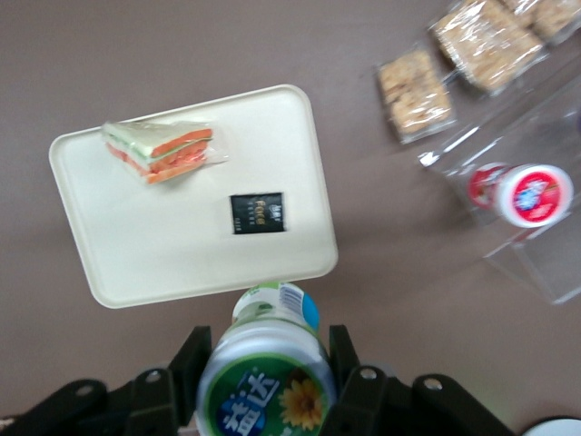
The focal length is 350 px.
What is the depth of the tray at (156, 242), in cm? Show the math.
Real size ≈ 38.8 cm
Opposite edges: (72, 232), (324, 175)
Apparent size = sqrt((324 - 72)^2 + (232 - 175)^2) = 258 px
Distance from the camera = focal length * real size / apparent size = 350 * 38.8 / 258 = 52.6 cm
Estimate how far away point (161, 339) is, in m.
0.550
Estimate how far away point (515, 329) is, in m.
0.501
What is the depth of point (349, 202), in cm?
48.5
